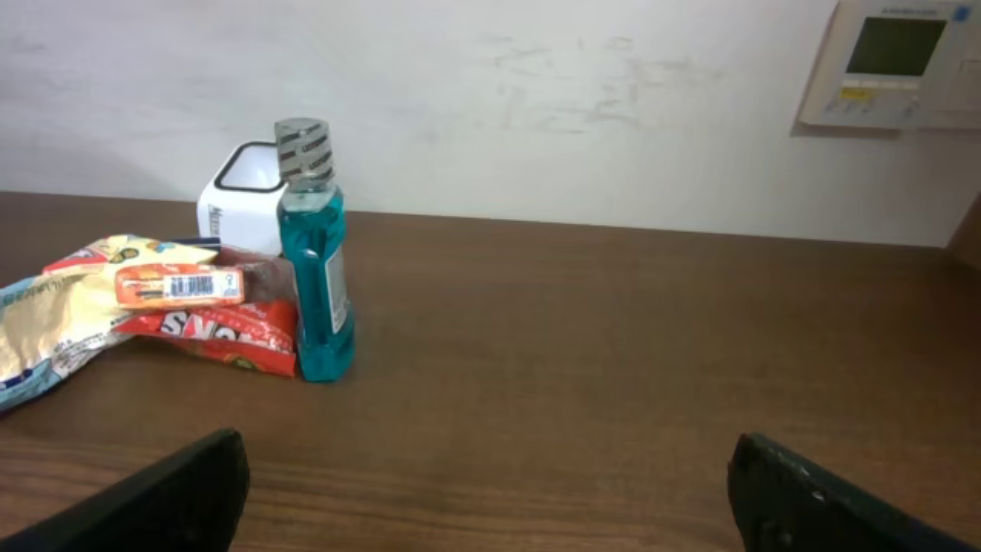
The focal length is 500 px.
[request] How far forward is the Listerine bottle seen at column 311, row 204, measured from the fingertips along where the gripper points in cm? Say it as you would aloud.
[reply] Twenty-two centimetres
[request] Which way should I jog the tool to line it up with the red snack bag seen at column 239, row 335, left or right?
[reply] Left
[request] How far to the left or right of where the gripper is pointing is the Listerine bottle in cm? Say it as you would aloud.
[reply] Eleven centimetres left
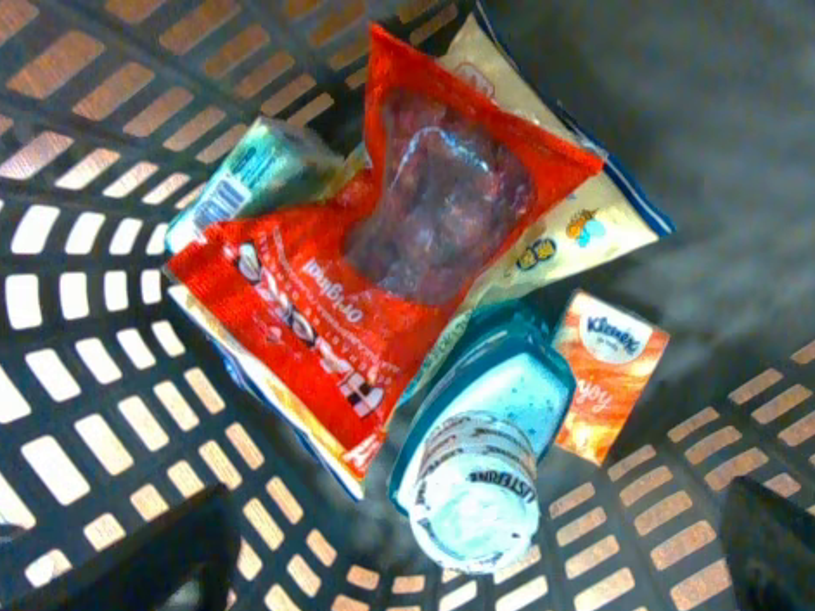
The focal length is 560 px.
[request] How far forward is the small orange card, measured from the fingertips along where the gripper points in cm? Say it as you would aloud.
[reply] Seventeen centimetres
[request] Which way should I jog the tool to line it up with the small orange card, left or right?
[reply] Right
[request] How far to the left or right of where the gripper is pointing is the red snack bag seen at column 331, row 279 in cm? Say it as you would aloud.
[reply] Six centimetres left
